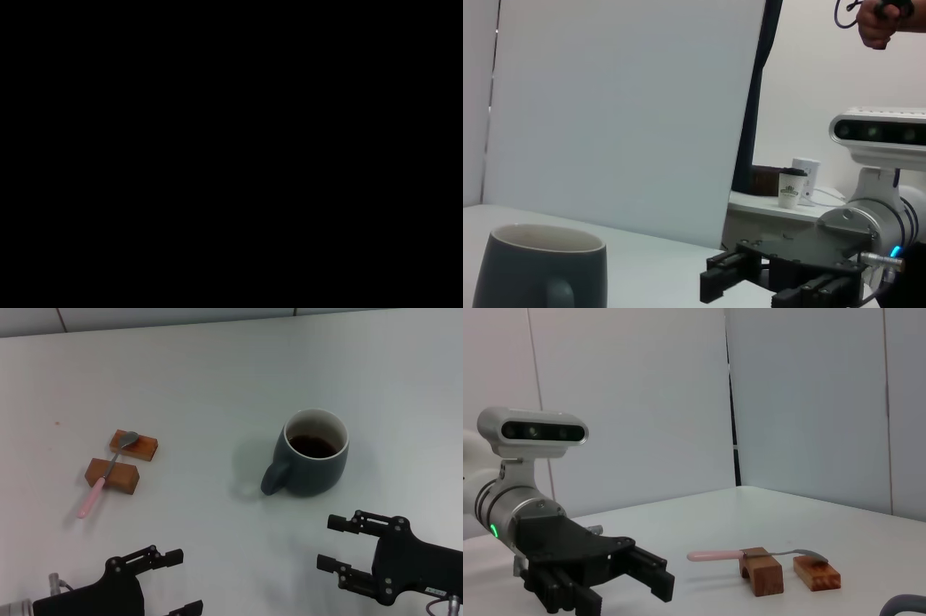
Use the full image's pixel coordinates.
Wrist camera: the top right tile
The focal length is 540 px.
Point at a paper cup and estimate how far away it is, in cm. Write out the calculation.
Position in the image: (791, 186)
Endpoints: (779, 184), (801, 191)
Size in the image = √((801 − 779)² + (191 − 184)²) = 23 px
Actual size ≈ 7.9 cm
Distance = focal length × actual size / size in the image = 540 × 7.9 / 23 = 185.5 cm
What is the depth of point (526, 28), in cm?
90.6
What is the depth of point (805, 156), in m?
1.996
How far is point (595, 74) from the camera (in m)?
0.892
